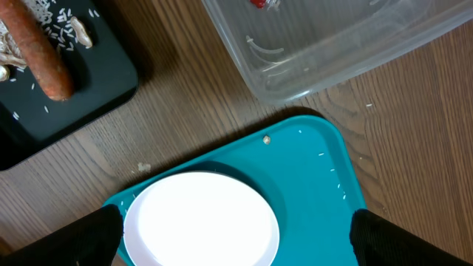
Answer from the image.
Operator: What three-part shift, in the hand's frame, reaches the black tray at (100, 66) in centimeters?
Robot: Left: 13.7 centimeters, up: 2.7 centimeters and forward: 17.3 centimeters
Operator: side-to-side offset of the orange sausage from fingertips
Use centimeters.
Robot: Left: 17.3 centimeters
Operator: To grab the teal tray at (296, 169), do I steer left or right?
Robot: Right
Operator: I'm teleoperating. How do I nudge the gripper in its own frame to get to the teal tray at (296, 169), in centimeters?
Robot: Right: 7.0 centimeters, down: 9.0 centimeters and forward: 16.6 centimeters
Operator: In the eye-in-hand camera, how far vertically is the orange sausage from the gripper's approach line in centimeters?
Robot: Up: 3.3 centimeters
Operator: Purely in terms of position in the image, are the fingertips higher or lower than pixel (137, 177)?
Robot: Lower
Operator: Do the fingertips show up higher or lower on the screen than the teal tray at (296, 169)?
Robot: Lower
